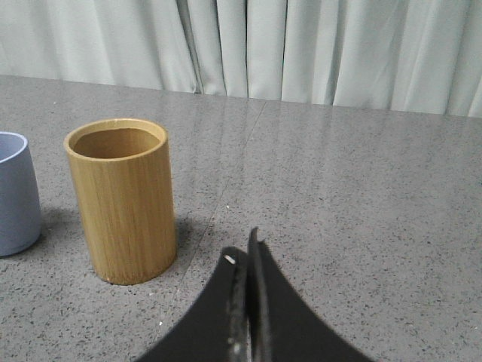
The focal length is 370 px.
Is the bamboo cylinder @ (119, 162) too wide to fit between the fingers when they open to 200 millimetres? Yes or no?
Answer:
No
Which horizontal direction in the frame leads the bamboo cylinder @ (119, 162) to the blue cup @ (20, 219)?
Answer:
Left
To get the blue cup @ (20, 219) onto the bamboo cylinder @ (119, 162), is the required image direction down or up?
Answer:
Up
